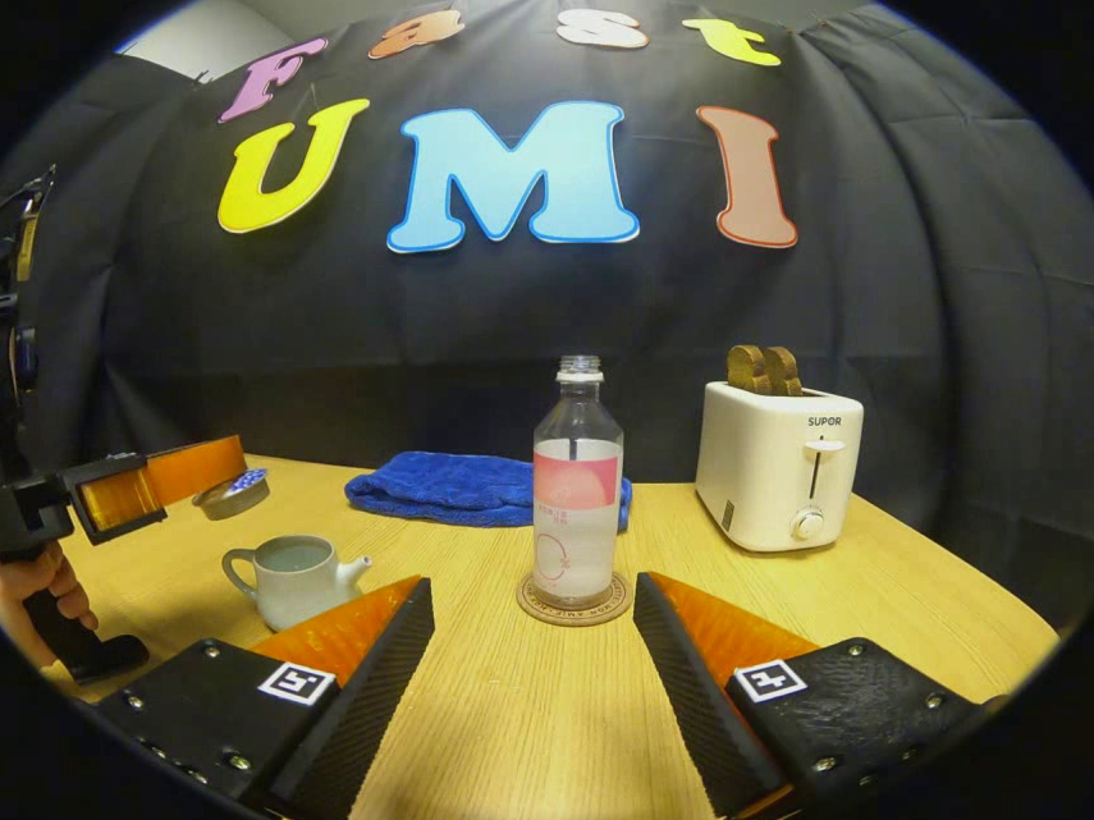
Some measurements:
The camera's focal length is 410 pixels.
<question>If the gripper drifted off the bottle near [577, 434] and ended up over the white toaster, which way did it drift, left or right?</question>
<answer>right</answer>
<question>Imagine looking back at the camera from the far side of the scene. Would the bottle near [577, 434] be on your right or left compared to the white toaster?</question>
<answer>right</answer>
